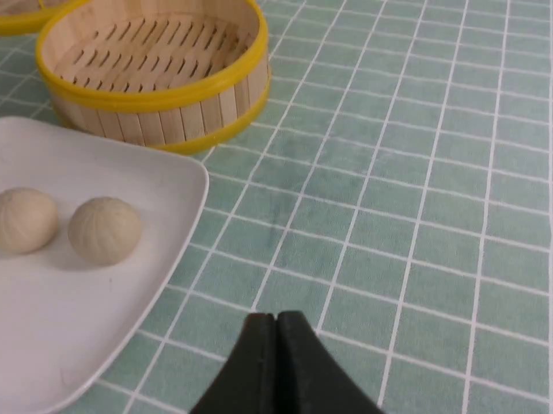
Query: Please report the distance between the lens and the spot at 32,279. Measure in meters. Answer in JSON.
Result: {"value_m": 0.378}
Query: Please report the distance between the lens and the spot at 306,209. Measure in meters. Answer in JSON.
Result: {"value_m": 0.438}
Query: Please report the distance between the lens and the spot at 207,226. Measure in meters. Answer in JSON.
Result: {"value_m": 0.425}
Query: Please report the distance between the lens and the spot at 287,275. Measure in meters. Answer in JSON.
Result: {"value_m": 0.391}
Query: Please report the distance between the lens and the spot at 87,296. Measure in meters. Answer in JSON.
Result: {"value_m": 0.369}
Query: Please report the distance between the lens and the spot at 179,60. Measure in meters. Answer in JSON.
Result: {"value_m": 0.546}
